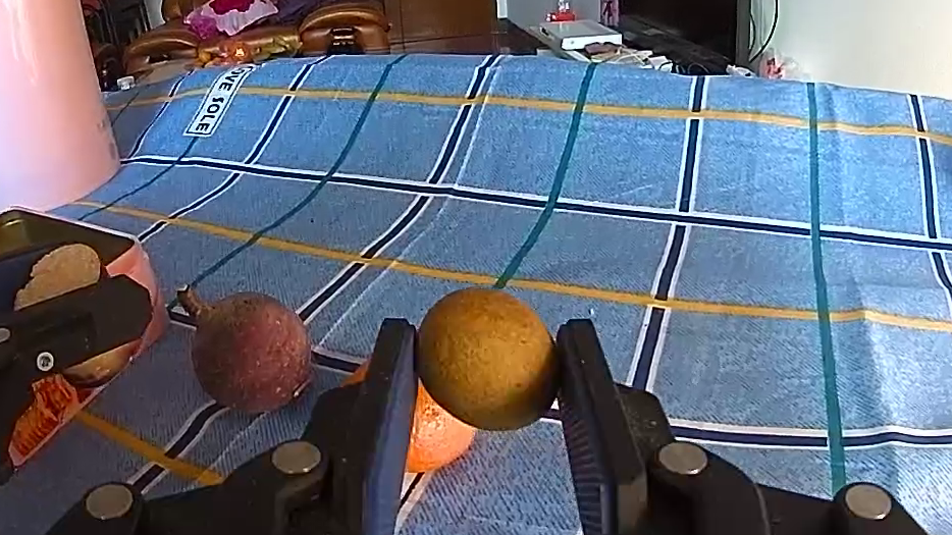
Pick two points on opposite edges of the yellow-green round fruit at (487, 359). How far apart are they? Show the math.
Actual span: about 2.6 cm
Edges: (487, 289), (487, 429)
Apparent span = 429 - 289 = 140 px
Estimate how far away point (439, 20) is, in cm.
450.0
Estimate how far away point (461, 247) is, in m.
0.34
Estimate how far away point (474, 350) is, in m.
0.11
